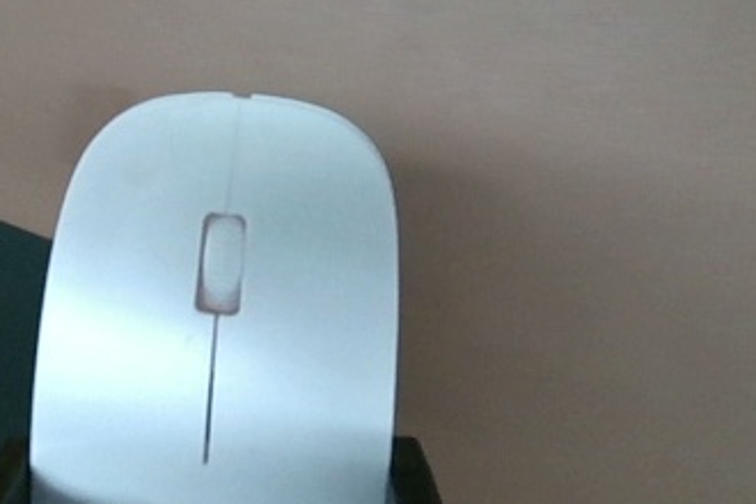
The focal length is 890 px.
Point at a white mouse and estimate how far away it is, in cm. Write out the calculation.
Pixel: (218, 340)
Opposite edges: (35, 384), (392, 400)
Apparent span = sqrt((392 - 35)**2 + (400 - 384)**2) = 357 px
Actual span ~ 5.7 cm
Depth = focal length * actual span / apparent span = 890 * 5.7 / 357 = 14.2 cm
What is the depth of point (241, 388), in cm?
14.0
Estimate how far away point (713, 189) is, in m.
0.282
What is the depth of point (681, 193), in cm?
28.3
